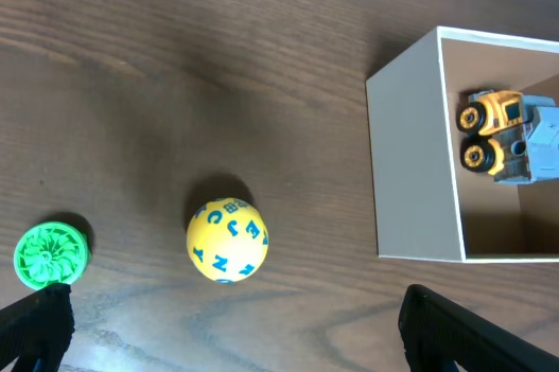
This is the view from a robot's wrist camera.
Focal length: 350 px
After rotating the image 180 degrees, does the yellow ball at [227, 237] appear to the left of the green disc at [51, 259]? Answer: Yes
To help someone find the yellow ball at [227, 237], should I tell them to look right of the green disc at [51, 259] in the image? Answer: Yes
